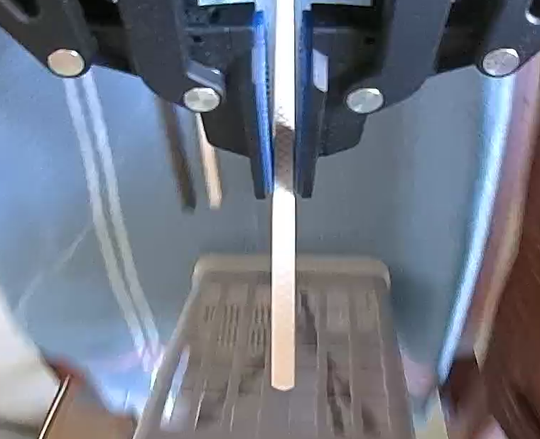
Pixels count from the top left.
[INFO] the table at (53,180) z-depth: 11 in.
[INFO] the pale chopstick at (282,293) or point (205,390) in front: The pale chopstick at (282,293).
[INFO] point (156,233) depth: 12 in.
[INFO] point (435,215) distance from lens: 10 in.
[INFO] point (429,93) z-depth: 9 in.
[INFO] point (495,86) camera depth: 8 in.
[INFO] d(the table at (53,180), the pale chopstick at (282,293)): 9 in.
